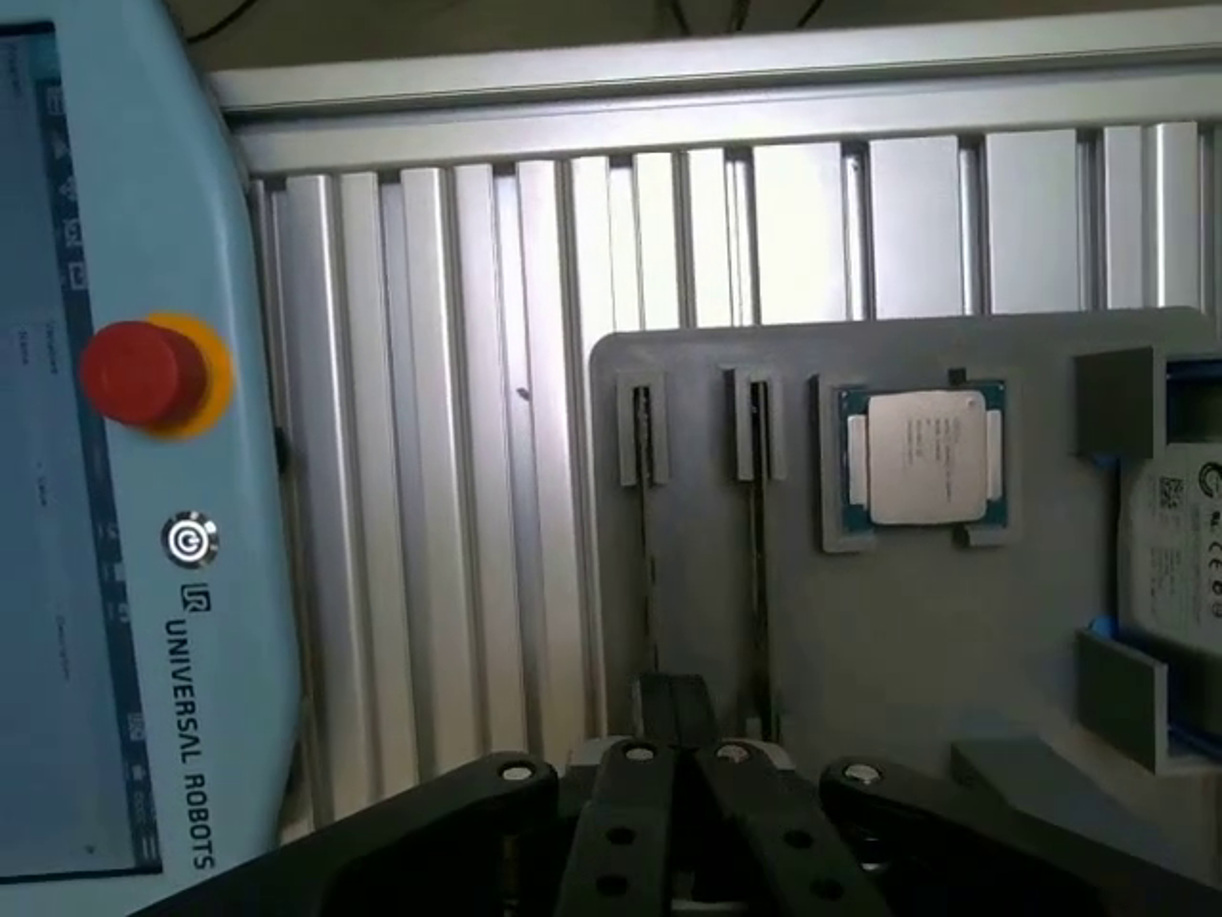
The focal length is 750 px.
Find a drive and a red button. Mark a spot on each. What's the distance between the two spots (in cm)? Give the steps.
Drive: at (1175, 537), depth ≈ 22.0 cm
Red button: at (138, 371), depth ≈ 20.2 cm
Difference in the image plane ≈ 29.9 cm
Depth difference = 22.0 − 20.2 = 1.8 cm
Straight-line distance = √(difference in the image plane² + depth difference²) = √(29.9² + 1.8²) = 30.0 cm
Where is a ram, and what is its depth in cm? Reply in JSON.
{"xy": [760, 574], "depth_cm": 25.3}
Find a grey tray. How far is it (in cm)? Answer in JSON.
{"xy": [898, 648], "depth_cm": 25.5}
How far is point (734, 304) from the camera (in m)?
0.258
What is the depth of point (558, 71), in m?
0.252
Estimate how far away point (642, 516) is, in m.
0.254
